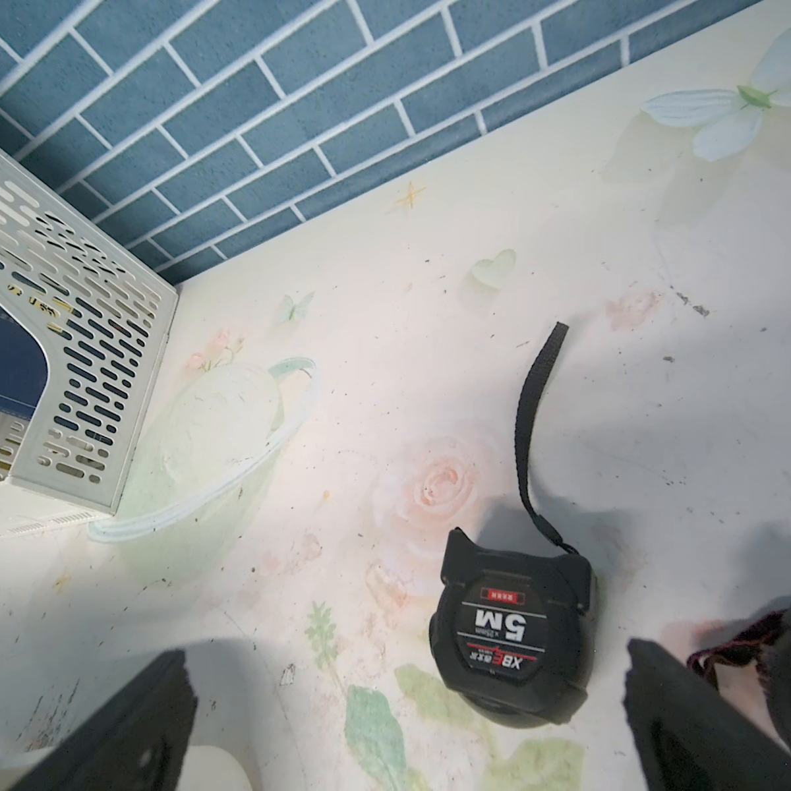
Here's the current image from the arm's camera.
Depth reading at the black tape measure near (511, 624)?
Estimated at 19.0 centimetres.

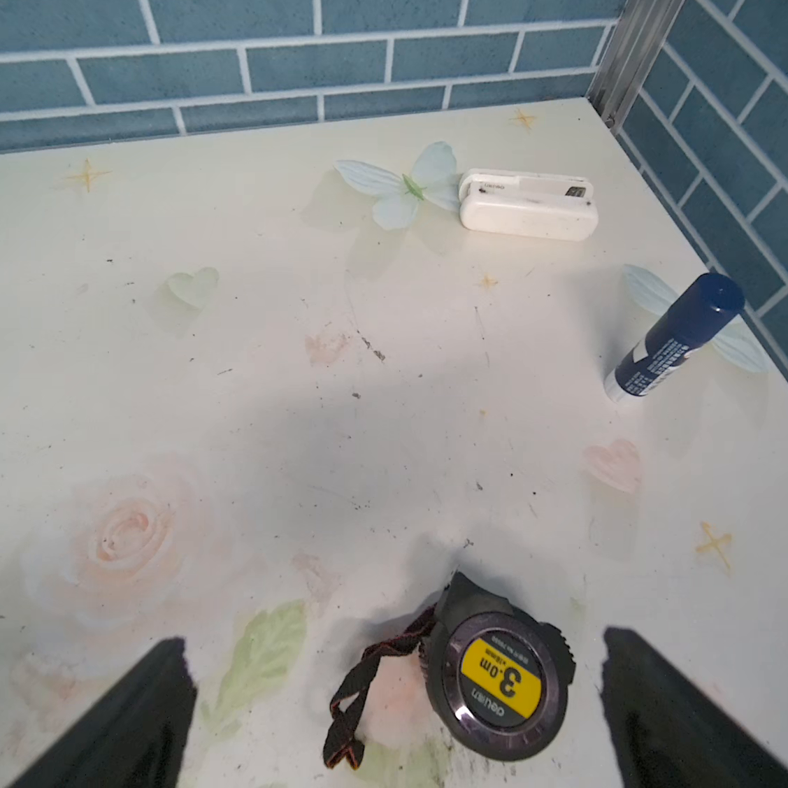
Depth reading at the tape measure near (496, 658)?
Estimated at 20.5 centimetres.

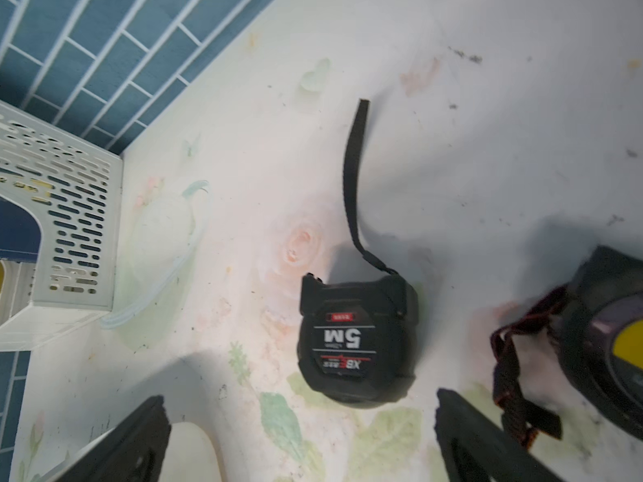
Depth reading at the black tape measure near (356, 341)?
Estimated at 14.8 centimetres.

